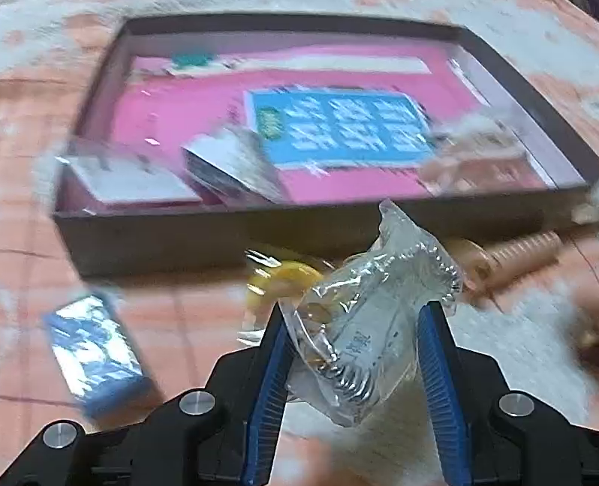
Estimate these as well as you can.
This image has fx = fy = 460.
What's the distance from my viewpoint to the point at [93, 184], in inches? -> 7.6 inches
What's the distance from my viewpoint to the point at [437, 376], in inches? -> 3.6 inches
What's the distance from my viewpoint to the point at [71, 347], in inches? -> 6.2 inches
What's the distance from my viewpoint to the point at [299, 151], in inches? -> 10.7 inches
